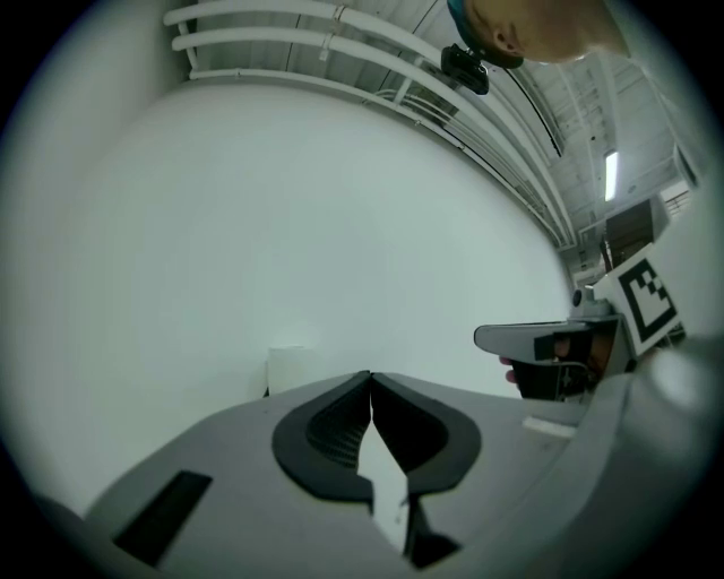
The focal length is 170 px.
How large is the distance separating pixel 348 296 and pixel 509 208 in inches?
67.85

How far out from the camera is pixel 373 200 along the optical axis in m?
0.54

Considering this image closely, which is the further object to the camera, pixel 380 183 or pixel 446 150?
pixel 446 150

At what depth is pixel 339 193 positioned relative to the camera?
0.50m

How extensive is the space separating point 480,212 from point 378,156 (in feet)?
2.22

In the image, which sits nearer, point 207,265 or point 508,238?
point 207,265

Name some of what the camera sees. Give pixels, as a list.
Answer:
- roll [290,371]

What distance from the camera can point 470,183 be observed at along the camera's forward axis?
0.94 meters

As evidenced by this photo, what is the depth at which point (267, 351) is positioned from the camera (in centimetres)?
31.8

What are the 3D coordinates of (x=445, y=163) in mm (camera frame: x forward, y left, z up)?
(891, -524, 810)

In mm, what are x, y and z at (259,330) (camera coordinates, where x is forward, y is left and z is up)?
(322, 219, -88)

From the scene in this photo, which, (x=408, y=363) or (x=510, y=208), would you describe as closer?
(x=408, y=363)

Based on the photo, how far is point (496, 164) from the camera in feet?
3.85

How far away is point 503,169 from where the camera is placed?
1196mm

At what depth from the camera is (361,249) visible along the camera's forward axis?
464 millimetres

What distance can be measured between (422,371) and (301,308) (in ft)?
1.19

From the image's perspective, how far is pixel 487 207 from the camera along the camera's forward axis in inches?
36.44

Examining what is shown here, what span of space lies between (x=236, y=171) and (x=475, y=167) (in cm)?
169.6
